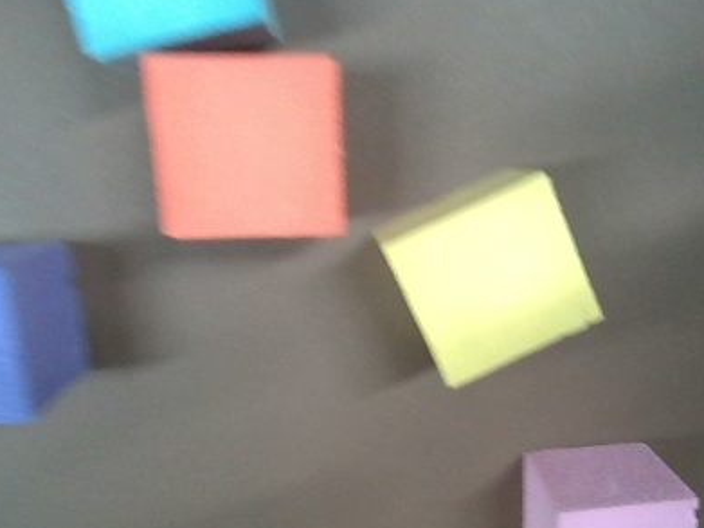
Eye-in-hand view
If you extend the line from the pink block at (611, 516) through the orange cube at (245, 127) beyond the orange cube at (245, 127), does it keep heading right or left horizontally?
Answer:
left
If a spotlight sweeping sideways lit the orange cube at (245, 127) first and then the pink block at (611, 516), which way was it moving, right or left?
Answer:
right
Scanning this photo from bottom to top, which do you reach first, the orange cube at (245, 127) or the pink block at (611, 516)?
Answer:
the pink block
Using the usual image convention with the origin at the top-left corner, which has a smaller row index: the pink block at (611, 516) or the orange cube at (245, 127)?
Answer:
the orange cube
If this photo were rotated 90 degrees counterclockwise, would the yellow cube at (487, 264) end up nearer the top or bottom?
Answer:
top
